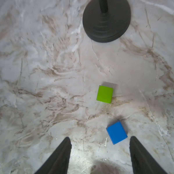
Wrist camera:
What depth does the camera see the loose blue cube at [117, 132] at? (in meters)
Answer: Approx. 0.180 m
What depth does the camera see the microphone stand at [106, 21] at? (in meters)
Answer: Approx. 0.218 m
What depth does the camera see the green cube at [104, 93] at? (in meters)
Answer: Approx. 0.196 m
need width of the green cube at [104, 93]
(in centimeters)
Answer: Approx. 3.0 cm
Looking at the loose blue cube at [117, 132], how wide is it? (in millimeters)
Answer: Approx. 30 mm
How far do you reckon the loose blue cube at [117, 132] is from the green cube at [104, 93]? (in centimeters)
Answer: Approx. 7.1 cm
